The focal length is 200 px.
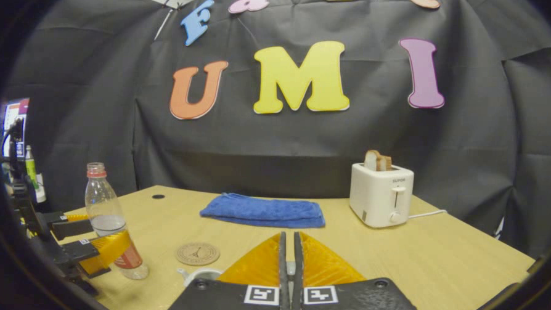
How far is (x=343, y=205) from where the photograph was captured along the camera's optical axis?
23.76 inches

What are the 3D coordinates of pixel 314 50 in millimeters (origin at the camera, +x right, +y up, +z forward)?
(135, 438, 625)

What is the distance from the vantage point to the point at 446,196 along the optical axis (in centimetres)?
48.1

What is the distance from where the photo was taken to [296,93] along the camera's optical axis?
2.160 ft

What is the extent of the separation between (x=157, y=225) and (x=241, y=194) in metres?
0.371

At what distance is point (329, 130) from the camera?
2.053ft

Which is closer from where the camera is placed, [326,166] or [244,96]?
[326,166]

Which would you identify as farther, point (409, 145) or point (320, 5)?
point (320, 5)

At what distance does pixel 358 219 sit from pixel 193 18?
141.2 centimetres

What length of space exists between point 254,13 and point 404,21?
679mm

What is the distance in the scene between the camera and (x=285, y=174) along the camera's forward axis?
68.8 cm

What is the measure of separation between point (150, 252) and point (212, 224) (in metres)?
0.208

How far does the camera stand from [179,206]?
60.1cm

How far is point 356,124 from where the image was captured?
0.590m

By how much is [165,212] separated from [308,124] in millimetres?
580

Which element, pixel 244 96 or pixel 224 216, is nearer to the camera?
pixel 224 216

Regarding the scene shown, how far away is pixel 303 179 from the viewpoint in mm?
674

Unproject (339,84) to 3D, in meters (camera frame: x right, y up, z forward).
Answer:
(0.215, 0.271, 0.602)

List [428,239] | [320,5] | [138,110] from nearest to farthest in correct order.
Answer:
1. [428,239]
2. [320,5]
3. [138,110]

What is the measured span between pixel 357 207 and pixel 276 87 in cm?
53.6

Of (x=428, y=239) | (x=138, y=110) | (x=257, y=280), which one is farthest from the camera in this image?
(x=138, y=110)

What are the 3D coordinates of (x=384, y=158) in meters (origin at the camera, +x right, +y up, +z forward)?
(0.289, -0.014, 0.470)

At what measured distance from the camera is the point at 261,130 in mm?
703
